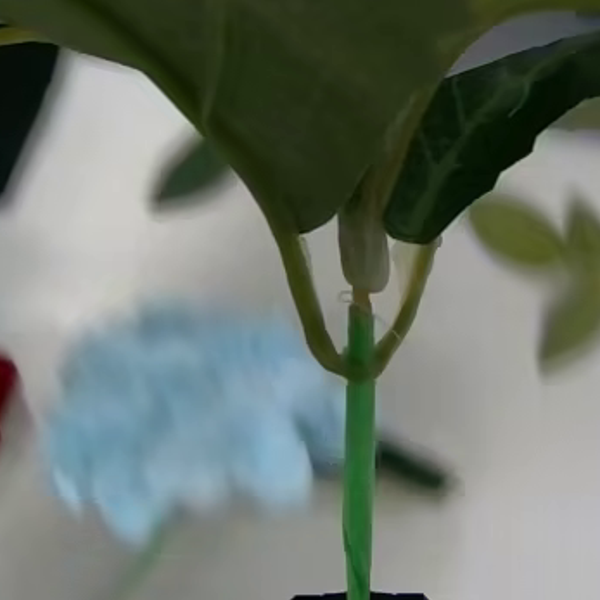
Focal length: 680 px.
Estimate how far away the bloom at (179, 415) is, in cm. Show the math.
Real size ~ 12.3 cm
Endpoints: (46, 447), (332, 380)
Size in the image = sqrt((332 - 46)**2 + (447 - 380)**2) = 294 px
Distance from the camera = focal length * real size / size in the image = 680 * 12.3 / 294 = 28.4 cm
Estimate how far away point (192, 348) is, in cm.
29.5
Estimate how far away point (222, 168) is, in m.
0.476
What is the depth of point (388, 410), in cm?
37.5
